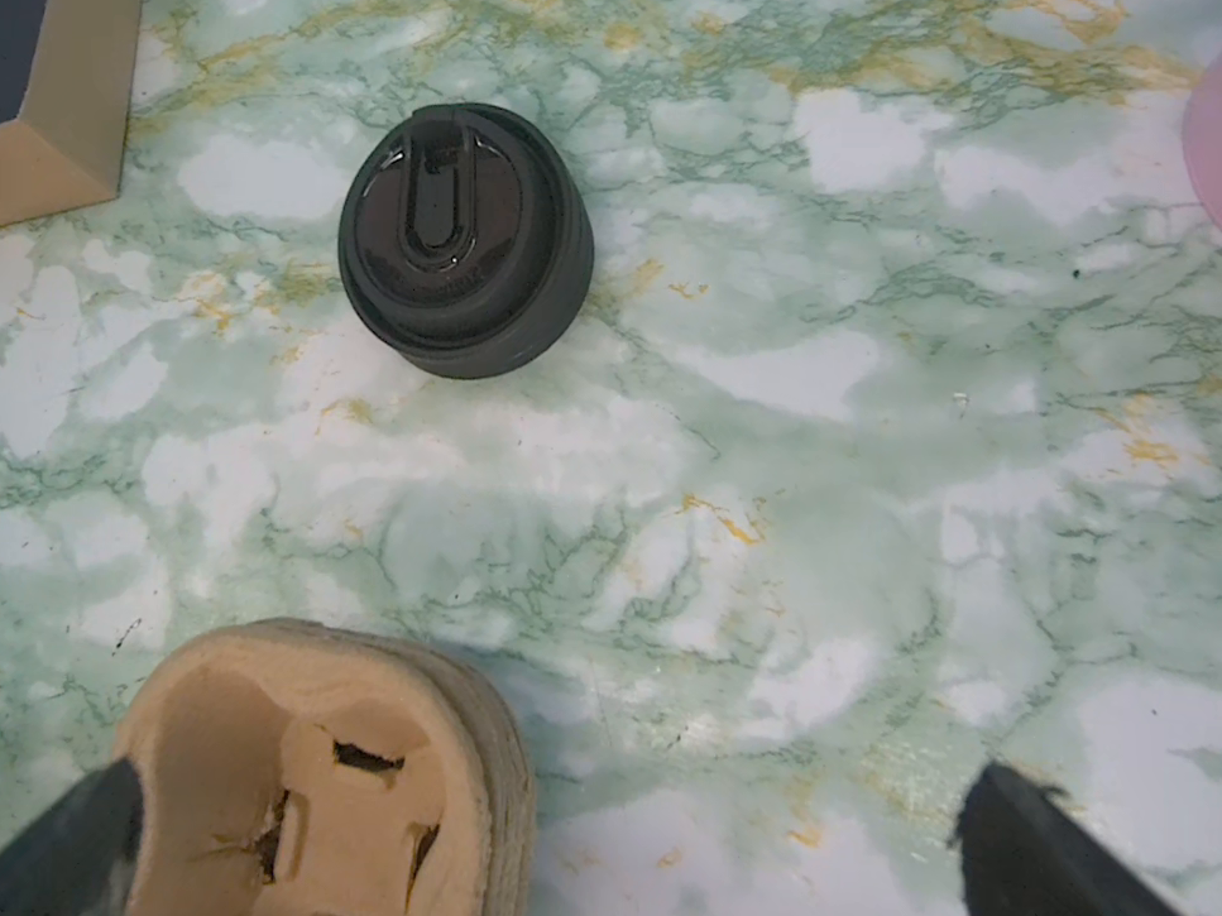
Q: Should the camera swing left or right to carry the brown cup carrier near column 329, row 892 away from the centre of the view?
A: Right.
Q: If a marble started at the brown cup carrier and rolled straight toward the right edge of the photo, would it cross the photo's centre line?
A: Yes.
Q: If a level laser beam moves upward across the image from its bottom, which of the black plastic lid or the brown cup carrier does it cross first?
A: The brown cup carrier.
